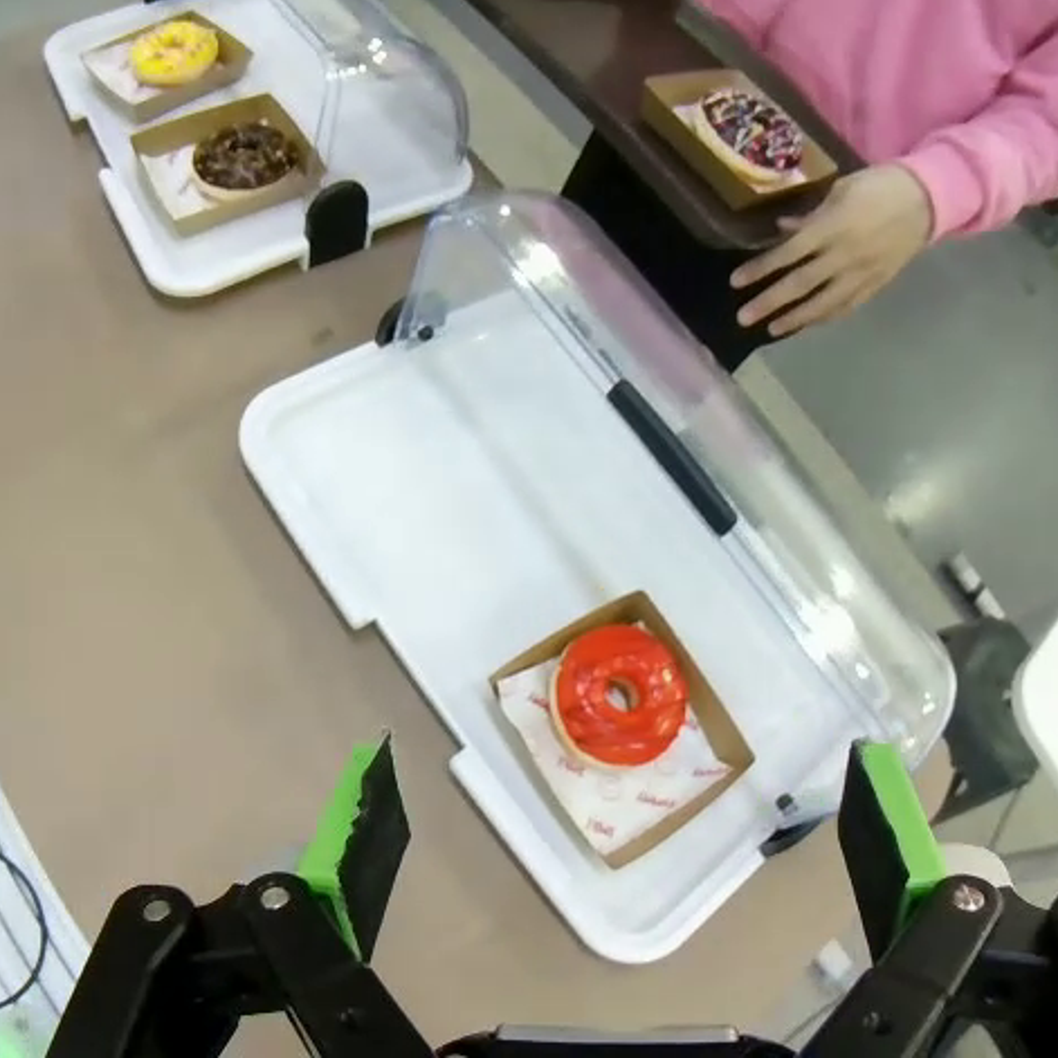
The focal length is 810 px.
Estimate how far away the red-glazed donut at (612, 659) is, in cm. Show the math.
Physical size ≈ 9.1 cm
Opposite edges: (618, 625), (618, 764)
Apparent size = 764 − 625 = 139 px
Distance = focal length × physical size ÷ apparent size = 810 × 9.1 ÷ 139 = 53.0 cm
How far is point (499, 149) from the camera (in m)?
2.069
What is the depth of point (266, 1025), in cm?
38.8
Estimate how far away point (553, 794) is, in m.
0.500
